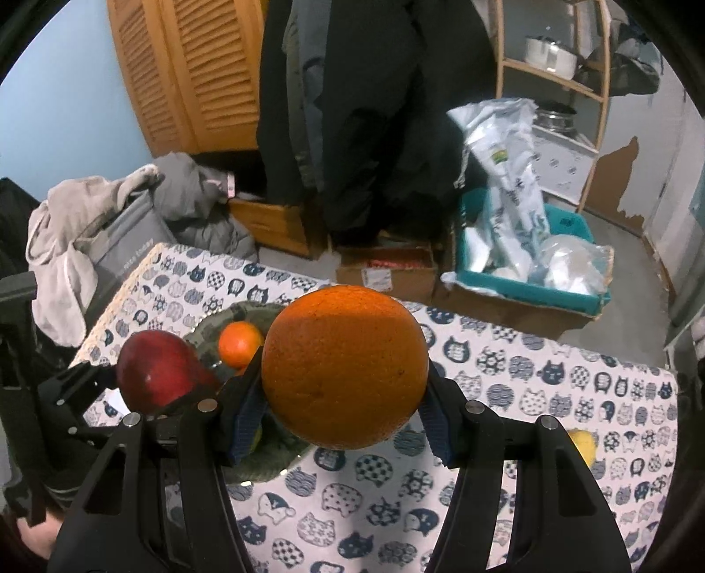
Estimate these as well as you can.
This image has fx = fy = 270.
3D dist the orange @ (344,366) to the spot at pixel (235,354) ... 28.4 centimetres.
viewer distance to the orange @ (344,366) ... 7.6 centimetres.
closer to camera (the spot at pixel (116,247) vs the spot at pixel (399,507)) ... The spot at pixel (399,507).
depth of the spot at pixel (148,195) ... 48.6 centimetres.
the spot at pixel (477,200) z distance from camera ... 54.7 centimetres.
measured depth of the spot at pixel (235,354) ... 31.8 centimetres.
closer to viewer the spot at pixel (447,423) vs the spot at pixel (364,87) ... The spot at pixel (447,423).
